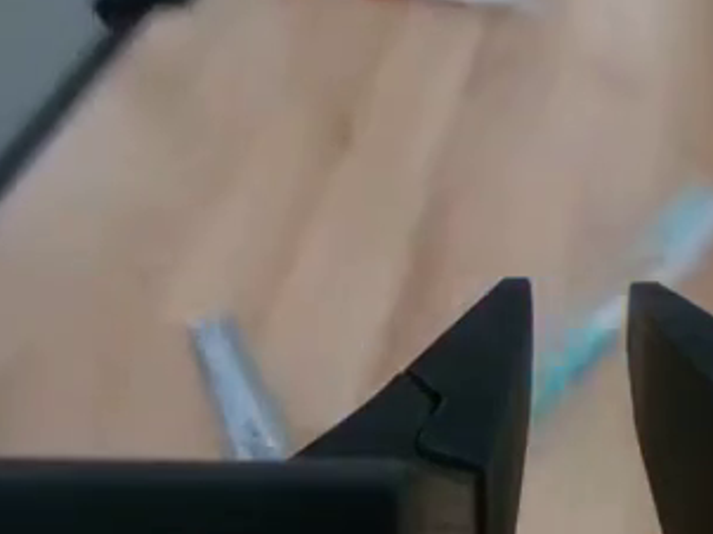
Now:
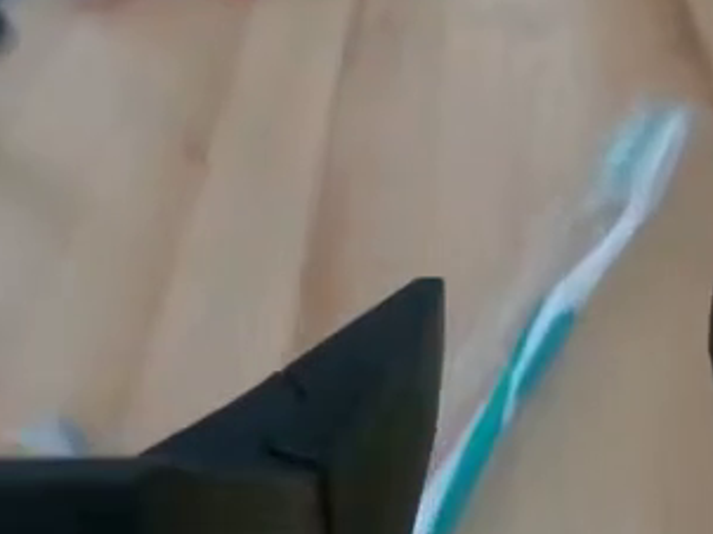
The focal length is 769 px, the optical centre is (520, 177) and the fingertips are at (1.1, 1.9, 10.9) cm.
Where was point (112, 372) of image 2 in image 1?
[255, 294]
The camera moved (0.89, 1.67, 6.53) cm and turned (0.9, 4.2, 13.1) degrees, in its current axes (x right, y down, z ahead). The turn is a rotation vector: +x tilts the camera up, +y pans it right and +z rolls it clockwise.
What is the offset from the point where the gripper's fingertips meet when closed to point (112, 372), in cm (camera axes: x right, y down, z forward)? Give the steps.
Match in image 1: (255, 294)
Lens distortion: small
Without the rotation = (255, 294) rotated by (-0.9, -4.2, -13.1) degrees = (226, 375)
Shift in x = 226 - 112 = 114 px
Pixels from centre = 226 - 520 = -294 px
Depth = (focal length × move right - pixels from centre × move ahead) / shift = (769 × 0.89 - (-294) × 6.53) / 114 = (684.41 - (-1919.82)) / 114 = 2604.23 / 114 = 22.8 cm
Right of the camera = (x - centre x) × depth / focal length = (112 - 520) × 22.8 / 769 = -12.1 cm
Down from the camera = (y - centre y) × depth / focal length = (372 - 177) × 22.8 / 769 = 5.8 cm
From the fingertips = (right, down, depth) - fingertips = (-12.1, 5.8, 22.8) - (1.1, 1.9, 10.9) = (-13.2, 3.9, 11.9) cm
Is that point where the fingertips would close? no
